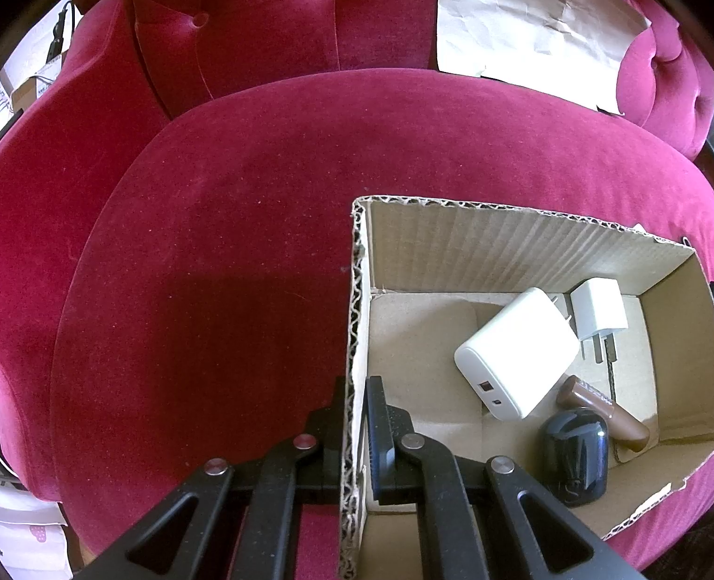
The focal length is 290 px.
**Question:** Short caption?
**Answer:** Gripper holding a box's edge on a chair

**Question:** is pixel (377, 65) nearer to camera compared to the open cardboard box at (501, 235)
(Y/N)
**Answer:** N

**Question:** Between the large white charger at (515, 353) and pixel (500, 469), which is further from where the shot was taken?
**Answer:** the large white charger at (515, 353)

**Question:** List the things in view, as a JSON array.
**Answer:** ["red tufted chair", "cardboard box", "large white charger", "small white plug", "brown tube", "black rounded case", "black gripper", "white paper"]

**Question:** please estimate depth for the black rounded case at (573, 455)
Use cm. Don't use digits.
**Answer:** eight centimetres

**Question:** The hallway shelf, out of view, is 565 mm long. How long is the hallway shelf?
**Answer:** 565 mm

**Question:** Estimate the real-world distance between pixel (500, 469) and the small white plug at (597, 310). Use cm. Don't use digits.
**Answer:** eleven centimetres

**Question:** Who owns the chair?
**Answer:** Can't tell from the photo

